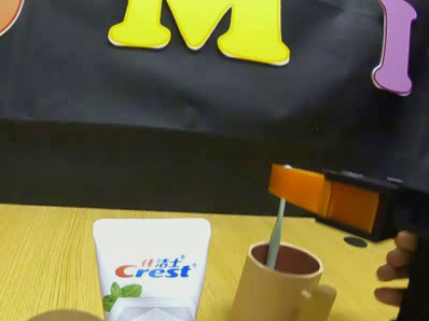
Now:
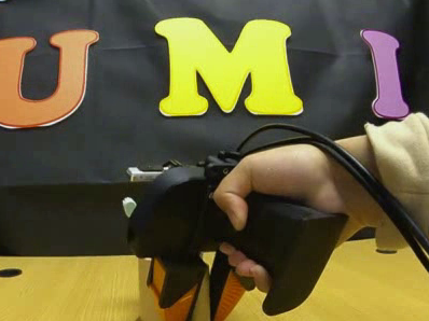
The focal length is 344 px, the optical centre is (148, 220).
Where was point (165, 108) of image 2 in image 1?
[115, 35]
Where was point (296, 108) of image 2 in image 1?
[281, 57]
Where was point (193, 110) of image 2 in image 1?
[150, 41]
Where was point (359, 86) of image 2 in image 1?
[362, 49]
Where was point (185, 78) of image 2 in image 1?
[148, 3]
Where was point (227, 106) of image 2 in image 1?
[195, 41]
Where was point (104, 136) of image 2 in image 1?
[34, 64]
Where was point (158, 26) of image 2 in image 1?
out of view
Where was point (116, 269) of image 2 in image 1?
[25, 230]
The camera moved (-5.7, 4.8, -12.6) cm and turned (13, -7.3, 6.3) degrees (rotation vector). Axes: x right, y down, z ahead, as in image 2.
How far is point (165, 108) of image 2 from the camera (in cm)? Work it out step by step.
Same point in image 1: (115, 35)
Lens distortion: too large to triangulate
Depth ≈ 72.1 cm
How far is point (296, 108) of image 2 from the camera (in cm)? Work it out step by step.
Same point in image 1: (281, 57)
Lens distortion: too large to triangulate
Depth ≈ 72.9 cm
